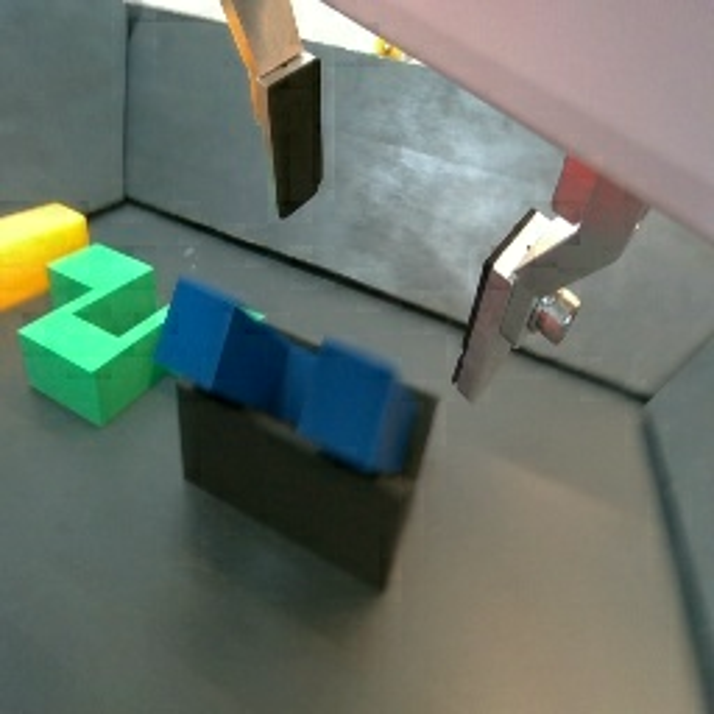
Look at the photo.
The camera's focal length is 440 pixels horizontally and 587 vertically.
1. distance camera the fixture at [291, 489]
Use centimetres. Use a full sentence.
From where the picture was taken, the fixture at [291, 489] is about 20.8 cm away.
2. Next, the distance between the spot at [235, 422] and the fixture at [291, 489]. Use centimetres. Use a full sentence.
Measured point to point, the spot at [235, 422] and the fixture at [291, 489] are 3.6 cm apart.
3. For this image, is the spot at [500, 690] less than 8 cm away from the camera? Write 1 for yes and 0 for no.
0
